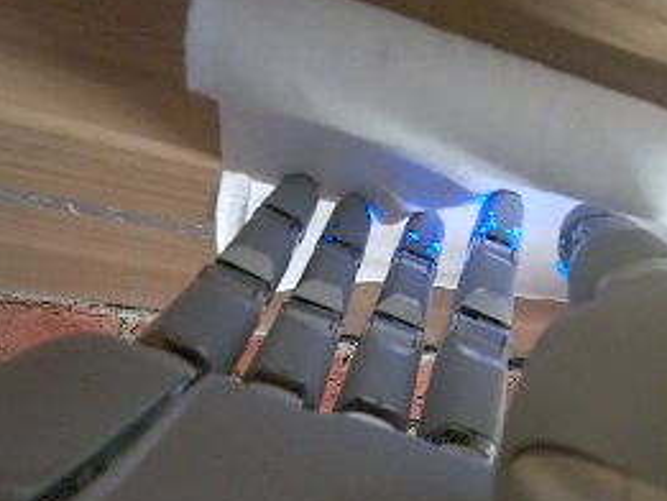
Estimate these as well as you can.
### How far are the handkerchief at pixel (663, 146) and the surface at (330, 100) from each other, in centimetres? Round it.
8

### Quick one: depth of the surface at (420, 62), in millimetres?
116

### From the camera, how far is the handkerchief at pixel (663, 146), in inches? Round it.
5

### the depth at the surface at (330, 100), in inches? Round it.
5

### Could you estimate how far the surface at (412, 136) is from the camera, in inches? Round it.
5

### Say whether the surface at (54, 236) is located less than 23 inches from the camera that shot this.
Yes

